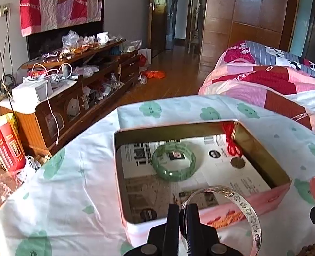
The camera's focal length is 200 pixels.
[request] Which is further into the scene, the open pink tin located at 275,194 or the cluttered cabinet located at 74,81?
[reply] The cluttered cabinet
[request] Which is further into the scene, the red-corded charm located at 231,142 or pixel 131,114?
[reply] Pixel 131,114
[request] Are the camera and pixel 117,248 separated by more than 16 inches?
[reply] No
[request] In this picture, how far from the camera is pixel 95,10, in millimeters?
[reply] 1527 millimeters
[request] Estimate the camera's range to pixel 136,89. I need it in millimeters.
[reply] 2049 millimeters
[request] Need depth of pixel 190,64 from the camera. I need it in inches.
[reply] 122.9 inches
